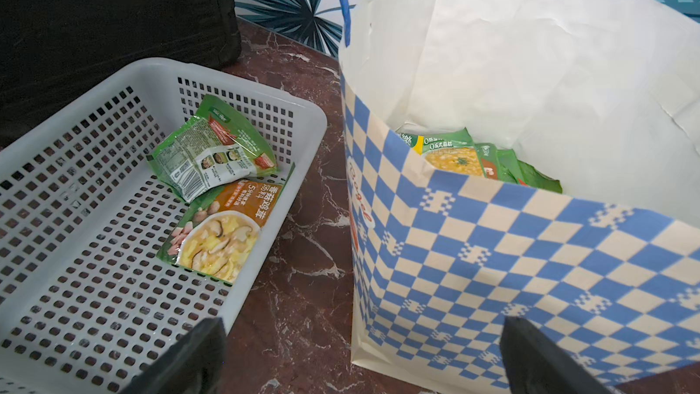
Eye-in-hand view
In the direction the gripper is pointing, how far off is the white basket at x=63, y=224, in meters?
0.189 meters forward.
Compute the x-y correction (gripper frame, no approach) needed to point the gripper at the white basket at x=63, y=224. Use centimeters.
It's 32.0 centimeters to the left and 10.5 centimeters down in the gripper's frame.
